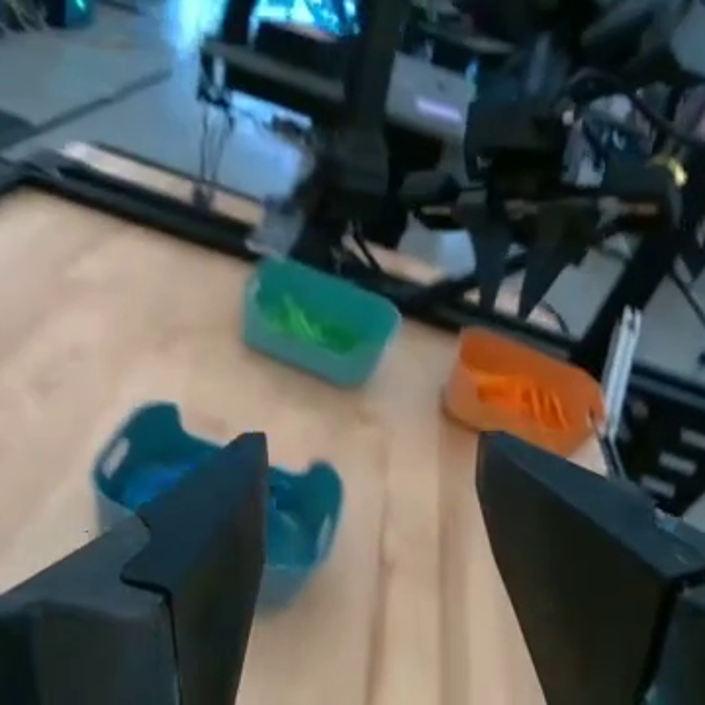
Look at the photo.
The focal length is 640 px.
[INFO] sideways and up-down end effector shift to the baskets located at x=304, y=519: left: 1.7 centimeters, down: 21.3 centimeters
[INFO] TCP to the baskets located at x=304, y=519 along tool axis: 29.8 centimeters
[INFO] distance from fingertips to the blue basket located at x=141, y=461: 36.5 centimeters
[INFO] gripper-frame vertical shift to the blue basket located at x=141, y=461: down: 16.5 centimeters
